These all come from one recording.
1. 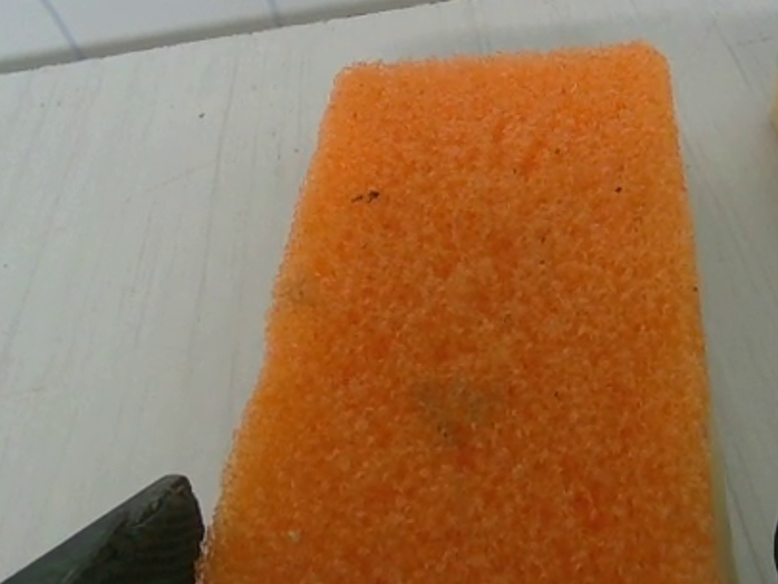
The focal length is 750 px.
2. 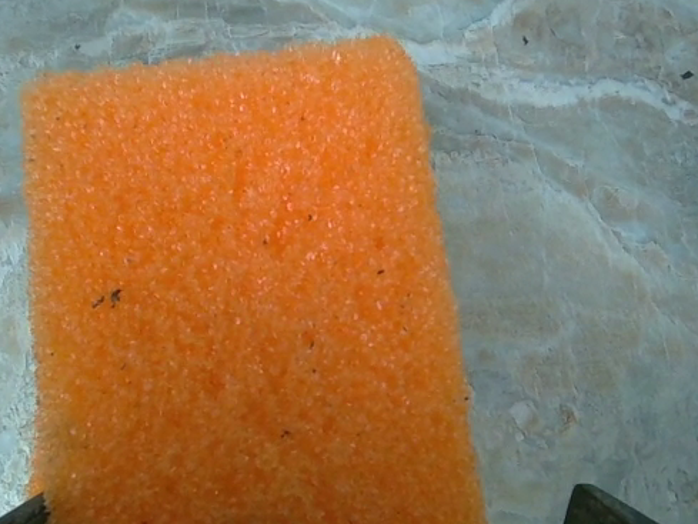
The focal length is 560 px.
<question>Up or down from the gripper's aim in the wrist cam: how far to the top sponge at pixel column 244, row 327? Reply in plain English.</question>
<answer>The top sponge at pixel column 244, row 327 is 0.033 meters up.</answer>
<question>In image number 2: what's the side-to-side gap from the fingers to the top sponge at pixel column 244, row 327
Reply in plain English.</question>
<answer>Probably 0.012 meters to the left.</answer>
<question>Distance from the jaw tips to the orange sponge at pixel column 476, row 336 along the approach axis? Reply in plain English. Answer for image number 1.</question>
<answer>Approximately 0.018 meters.</answer>
